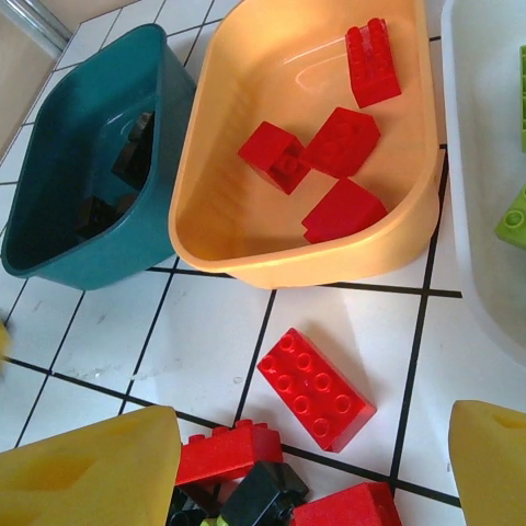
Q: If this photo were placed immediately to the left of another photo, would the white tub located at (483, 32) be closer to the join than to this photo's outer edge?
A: yes
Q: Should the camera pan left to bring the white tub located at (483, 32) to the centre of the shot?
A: no
